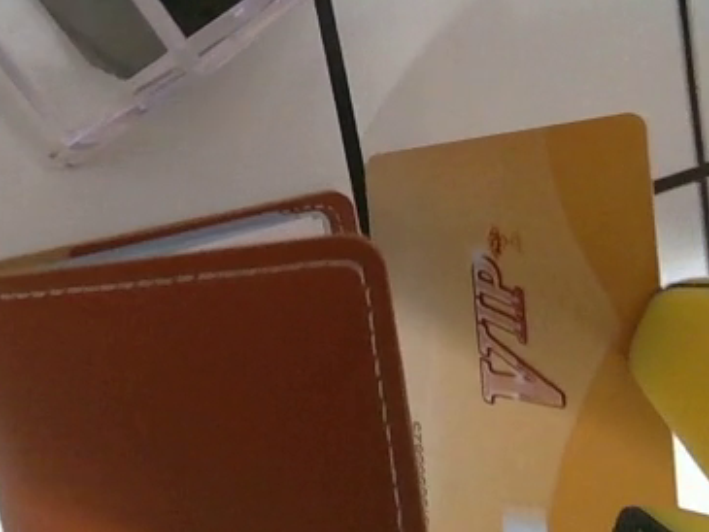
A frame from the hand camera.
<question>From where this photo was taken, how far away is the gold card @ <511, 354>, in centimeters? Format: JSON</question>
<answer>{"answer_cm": 14.8}</answer>
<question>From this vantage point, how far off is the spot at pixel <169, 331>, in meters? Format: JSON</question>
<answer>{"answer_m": 0.101}</answer>
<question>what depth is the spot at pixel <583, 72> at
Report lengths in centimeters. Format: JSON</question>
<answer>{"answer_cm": 19.2}</answer>
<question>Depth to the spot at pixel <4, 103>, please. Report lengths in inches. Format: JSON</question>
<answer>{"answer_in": 5.1}</answer>
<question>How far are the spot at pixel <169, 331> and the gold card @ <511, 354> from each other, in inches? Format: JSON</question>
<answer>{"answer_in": 2.8}</answer>
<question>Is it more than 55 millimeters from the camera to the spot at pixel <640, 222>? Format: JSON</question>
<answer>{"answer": true}</answer>
